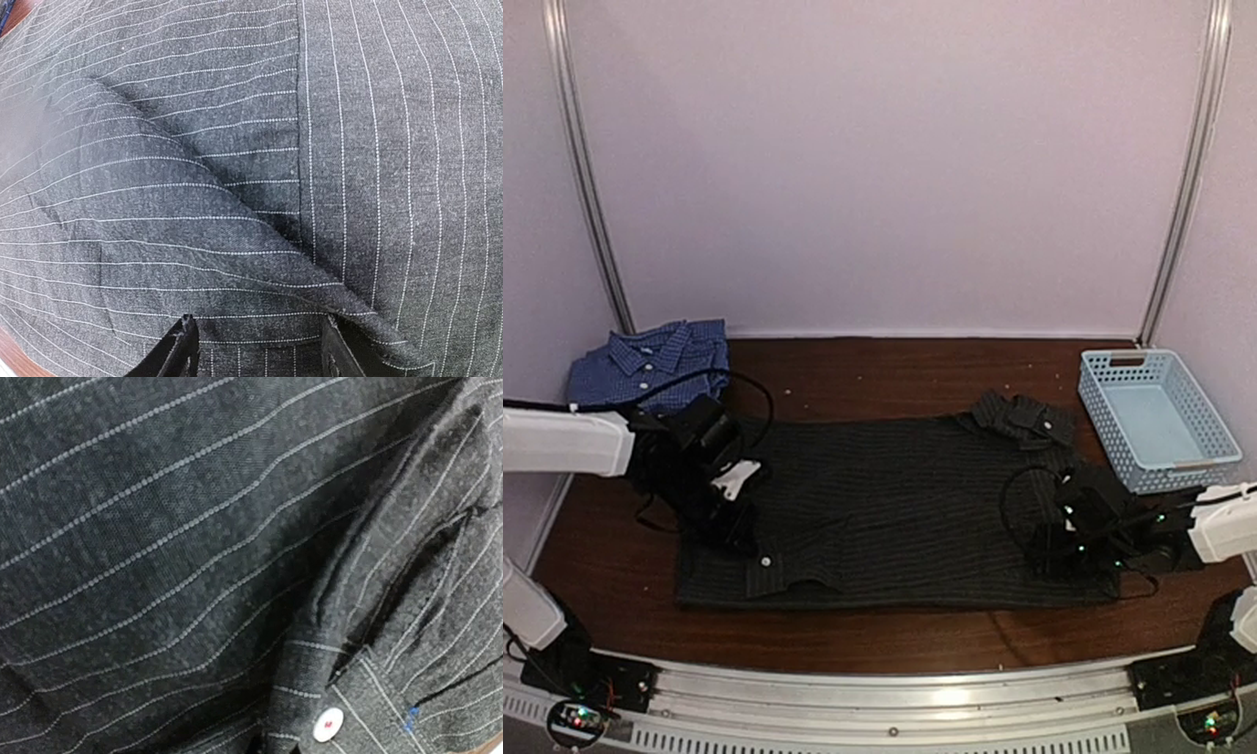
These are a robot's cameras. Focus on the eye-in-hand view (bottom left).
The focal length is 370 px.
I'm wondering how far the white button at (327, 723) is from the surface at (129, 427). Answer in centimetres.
9.5
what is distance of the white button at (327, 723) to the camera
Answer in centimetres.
10.3
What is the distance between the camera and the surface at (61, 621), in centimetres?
7.3
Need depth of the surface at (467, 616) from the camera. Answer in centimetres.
11.0
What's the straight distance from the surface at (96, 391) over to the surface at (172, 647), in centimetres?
5.8
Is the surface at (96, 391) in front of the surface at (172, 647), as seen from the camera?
yes
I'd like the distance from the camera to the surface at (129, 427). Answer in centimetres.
6.7
